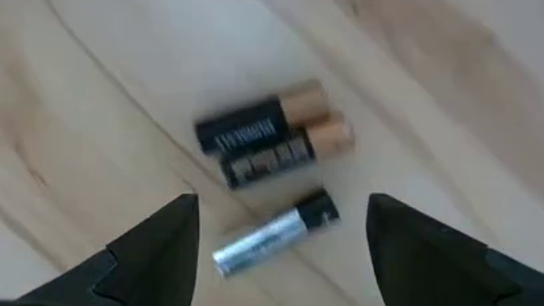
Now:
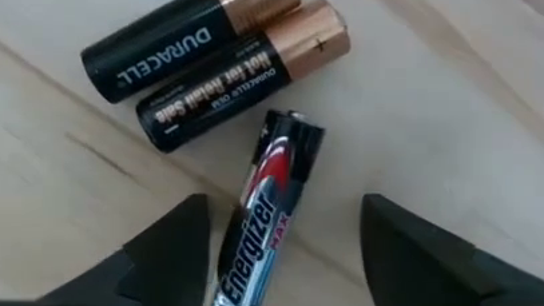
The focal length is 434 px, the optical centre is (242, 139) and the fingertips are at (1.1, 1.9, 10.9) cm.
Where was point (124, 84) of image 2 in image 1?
[217, 146]
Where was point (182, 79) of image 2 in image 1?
[251, 149]
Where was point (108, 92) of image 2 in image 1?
[205, 149]
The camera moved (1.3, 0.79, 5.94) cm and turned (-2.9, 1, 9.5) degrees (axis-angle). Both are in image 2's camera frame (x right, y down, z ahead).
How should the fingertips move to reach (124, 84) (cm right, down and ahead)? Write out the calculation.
Same point in image 1: (217, 146)
Lens distortion: small
With the camera's turn undone = (217, 146) rotated by (2.9, -1, -9.5) degrees = (209, 129)
Shift in x = 209 - 124 = 85 px
Pixels from centre = 209 - 242 = -33 px
Depth = (focal length * move right - pixels from centre * move ahead) / shift = (434 * 1.3 - (-33) * 5.94) / 85 = (564.2 - (-196.02)) / 85 = 760.22 / 85 = 8.9 cm
Right of the camera = (x - centre x) * depth / focal length = (124 - 242) * 8.9 / 434 = -2.4 cm
Down from the camera = (y - centre y) * depth / focal length = (84 - 139) * 8.9 / 434 = -1.1 cm
Offset = (right, down, depth) - fingertips = (-2.4, -1.1, 8.9) - (1.1, 1.9, 10.9) = (-3.5, -3.0, -2.0) cm
Between the fingers? no
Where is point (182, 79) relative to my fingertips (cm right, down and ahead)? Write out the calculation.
Same point in image 1: (251, 149)
Lens distortion: small
With the camera's turn undone = (251, 149) rotated by (2.9, -1, -9.5) degrees = (243, 126)
Shift in x = 243 - 182 = 61 px
Pixels from centre = 243 - 242 = 1 px
Depth = (focal length * move right - pixels from centre * move ahead) / shift = (434 * 1.3 - 1 * 5.94) / 61 = (564.2 - 5.94) / 61 = 558.26 / 61 = 9.2 cm
Right of the camera = (x - centre x) * depth / focal length = (182 - 242) * 9.2 / 434 = -1.3 cm
Down from the camera = (y - centre y) * depth / focal length = (79 - 139) * 9.2 / 434 = -1.3 cm
Offset = (right, down, depth) - fingertips = (-1.3, -1.3, 9.2) - (1.1, 1.9, 10.9) = (-2.4, -3.2, -1.7) cm
Between the fingers? no
